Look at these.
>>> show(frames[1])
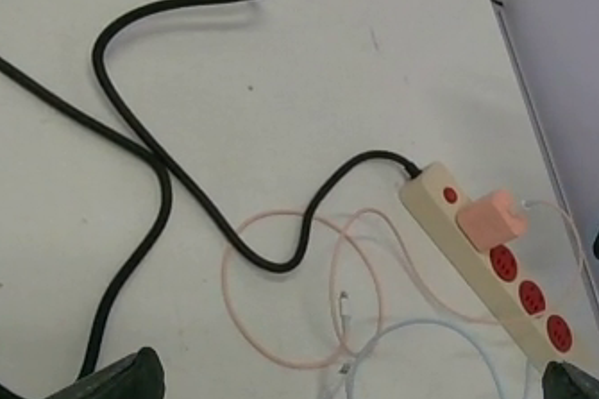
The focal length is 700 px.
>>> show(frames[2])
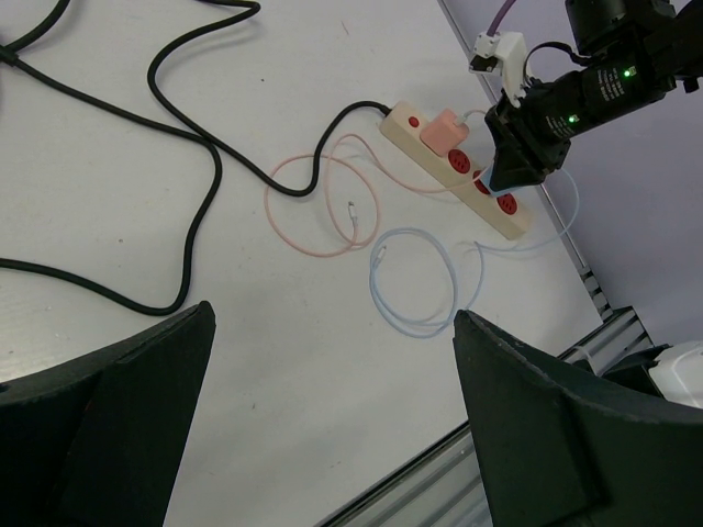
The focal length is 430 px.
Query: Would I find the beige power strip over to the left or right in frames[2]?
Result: right
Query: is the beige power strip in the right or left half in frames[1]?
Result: right
